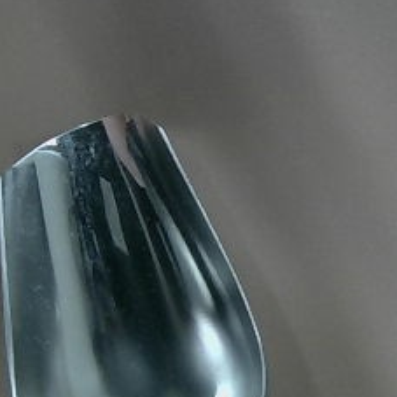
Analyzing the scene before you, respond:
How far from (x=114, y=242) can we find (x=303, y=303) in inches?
3.01

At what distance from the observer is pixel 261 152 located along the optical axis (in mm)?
313

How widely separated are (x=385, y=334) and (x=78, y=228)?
0.409 feet

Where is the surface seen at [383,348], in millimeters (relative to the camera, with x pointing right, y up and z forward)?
(72, -59, 308)

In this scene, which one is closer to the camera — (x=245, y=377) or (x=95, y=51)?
(x=245, y=377)

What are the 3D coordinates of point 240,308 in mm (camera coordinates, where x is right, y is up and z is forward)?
(15, -39, 287)

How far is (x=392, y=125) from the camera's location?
29.8 centimetres

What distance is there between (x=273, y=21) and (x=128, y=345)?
5.25 inches

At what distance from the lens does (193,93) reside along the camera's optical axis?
12.51 inches

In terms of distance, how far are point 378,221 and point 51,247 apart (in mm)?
124

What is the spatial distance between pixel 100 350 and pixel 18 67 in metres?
0.118

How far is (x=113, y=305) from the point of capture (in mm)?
309

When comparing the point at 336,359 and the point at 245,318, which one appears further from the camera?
the point at 336,359

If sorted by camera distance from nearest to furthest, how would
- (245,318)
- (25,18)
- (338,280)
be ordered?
(245,318) → (338,280) → (25,18)

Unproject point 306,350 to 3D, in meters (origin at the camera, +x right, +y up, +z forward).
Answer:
(0.043, -0.060, 0.317)

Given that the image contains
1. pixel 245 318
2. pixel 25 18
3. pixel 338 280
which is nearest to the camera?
pixel 245 318

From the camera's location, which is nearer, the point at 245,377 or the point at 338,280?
the point at 245,377

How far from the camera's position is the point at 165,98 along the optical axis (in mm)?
321

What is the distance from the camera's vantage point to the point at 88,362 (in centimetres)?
31.0

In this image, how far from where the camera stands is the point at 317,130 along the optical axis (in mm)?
306

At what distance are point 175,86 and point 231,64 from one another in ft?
0.079

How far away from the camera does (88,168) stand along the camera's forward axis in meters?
0.316

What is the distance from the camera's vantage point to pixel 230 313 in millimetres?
291
